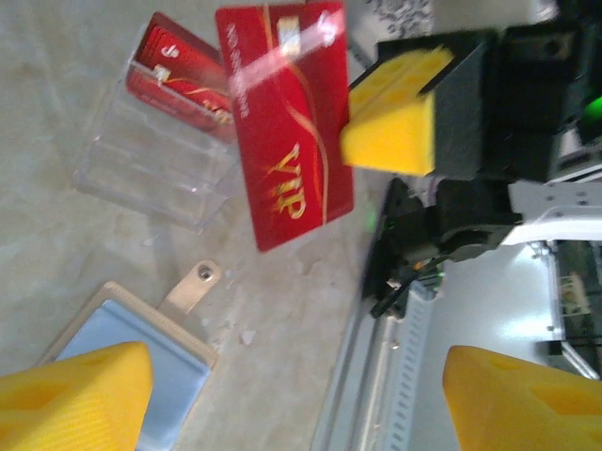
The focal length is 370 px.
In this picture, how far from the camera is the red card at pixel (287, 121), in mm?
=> 139
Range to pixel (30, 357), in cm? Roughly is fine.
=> 22
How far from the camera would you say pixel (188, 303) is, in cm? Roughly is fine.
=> 29
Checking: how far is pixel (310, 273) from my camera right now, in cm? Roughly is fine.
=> 39
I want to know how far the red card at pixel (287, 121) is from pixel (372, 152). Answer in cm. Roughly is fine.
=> 4
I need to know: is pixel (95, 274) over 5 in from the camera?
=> yes
